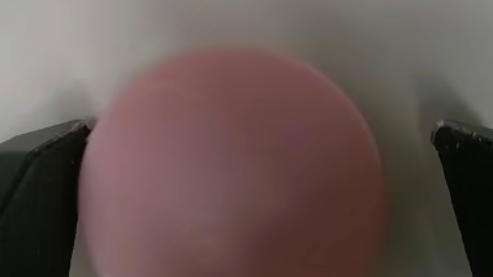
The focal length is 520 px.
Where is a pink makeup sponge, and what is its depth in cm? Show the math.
Pixel: (233, 210)
Edges: (79, 200), (383, 200)
Size in the image = 383 - 79 = 304 px
Physical size ≈ 5.0 cm
Depth = focal length · physical size / size in the image = 520 · 5.0 / 304 = 8.6 cm
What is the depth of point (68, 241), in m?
0.087
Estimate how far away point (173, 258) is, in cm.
8.0
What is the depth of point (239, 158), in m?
0.085
